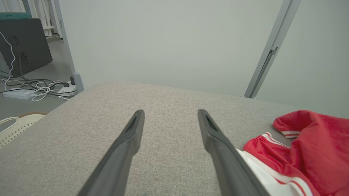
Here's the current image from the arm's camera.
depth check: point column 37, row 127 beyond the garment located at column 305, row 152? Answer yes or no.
Yes.
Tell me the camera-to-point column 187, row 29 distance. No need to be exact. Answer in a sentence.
Point column 187, row 29 sits 60 cm from the camera.
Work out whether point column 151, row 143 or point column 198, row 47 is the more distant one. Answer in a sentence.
In terms of distance to the camera, between point column 151, row 143 and point column 198, row 47 the larger belongs to point column 198, row 47.
